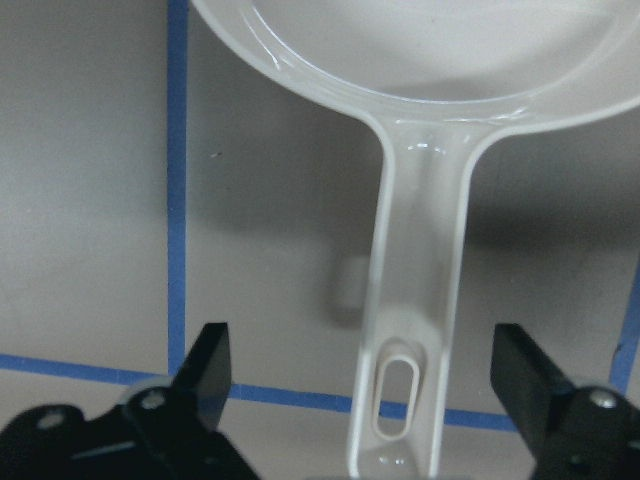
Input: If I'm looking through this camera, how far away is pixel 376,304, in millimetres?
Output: That's 174 millimetres.
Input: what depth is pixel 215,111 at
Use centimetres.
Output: It's 22.6 centimetres away.
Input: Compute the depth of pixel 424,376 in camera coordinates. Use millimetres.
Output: I'd say 179 millimetres.
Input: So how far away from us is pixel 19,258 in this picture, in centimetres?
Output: It's roughly 24.6 centimetres from the lens.
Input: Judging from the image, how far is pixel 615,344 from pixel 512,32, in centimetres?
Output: I get 15.8 centimetres.
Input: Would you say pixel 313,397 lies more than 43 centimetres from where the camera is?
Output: no
